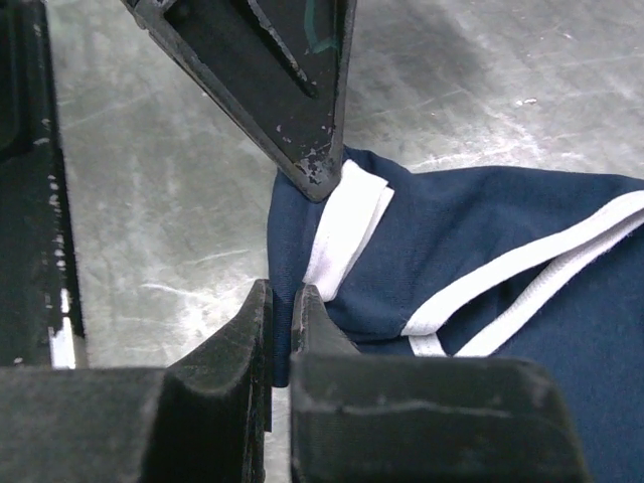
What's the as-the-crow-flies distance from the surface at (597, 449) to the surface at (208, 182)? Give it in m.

0.17 metres or so.

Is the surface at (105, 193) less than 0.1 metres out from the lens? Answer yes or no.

No

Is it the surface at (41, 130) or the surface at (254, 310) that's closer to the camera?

Should be the surface at (254, 310).

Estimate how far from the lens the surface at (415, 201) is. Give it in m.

It's about 0.16 metres away.

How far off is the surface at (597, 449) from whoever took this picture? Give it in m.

The depth is 0.13 metres.

